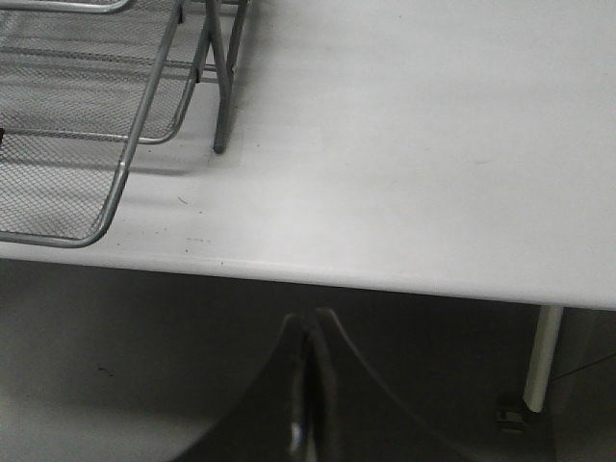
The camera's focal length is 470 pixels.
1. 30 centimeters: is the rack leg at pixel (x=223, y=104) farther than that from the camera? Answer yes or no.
Yes.
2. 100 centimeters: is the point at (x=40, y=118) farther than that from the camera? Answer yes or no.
No.
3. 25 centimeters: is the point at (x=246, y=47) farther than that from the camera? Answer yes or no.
Yes.
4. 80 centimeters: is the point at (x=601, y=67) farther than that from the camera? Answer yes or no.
No.
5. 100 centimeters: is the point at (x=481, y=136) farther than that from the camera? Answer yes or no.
No.
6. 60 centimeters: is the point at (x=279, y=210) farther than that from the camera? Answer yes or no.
No.
